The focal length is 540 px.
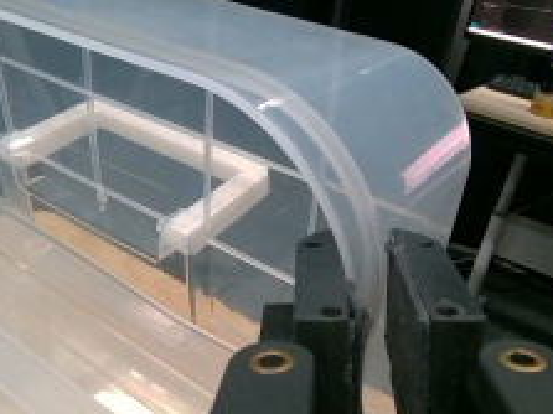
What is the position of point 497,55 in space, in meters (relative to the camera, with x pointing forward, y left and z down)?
(1.454, -0.607, -0.415)

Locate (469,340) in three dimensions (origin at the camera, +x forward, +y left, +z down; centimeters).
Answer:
(7.4, -2.8, 1.9)

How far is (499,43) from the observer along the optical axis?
1421mm

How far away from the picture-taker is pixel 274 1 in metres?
1.660

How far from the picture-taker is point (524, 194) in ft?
5.398

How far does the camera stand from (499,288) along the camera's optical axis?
5.982 feet

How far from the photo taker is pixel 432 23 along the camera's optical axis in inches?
65.09

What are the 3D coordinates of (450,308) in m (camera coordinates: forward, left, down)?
(0.078, -0.026, 0.015)

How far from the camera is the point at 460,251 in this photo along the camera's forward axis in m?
1.976

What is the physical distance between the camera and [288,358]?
7.2 cm

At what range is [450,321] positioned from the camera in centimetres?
7.4

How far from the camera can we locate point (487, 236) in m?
1.514
